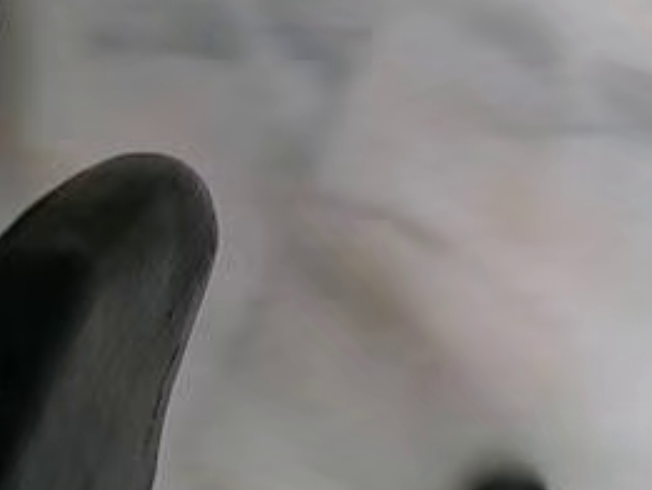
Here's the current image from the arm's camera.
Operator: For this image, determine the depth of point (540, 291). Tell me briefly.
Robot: The range from the camera to point (540, 291) is 619 millimeters.
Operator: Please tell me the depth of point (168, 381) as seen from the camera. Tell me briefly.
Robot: Point (168, 381) appears at a camera distance of 95 millimeters.
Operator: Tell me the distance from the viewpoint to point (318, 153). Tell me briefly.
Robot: In camera coordinates, point (318, 153) has a depth of 664 millimeters.
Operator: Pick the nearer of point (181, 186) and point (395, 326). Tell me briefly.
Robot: Of point (181, 186) and point (395, 326), the one in front from the camera's view is point (181, 186).
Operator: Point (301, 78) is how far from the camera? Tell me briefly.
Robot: Point (301, 78) lies at roughly 689 millimeters from the camera.
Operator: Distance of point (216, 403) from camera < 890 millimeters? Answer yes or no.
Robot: Yes
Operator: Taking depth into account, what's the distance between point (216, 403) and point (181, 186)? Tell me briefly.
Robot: In the real scene, point (216, 403) and point (181, 186) are separated by 565 millimeters, point to point.
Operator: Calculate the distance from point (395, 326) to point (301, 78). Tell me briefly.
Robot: The segment joining point (395, 326) and point (301, 78) has a length of 184 millimeters.
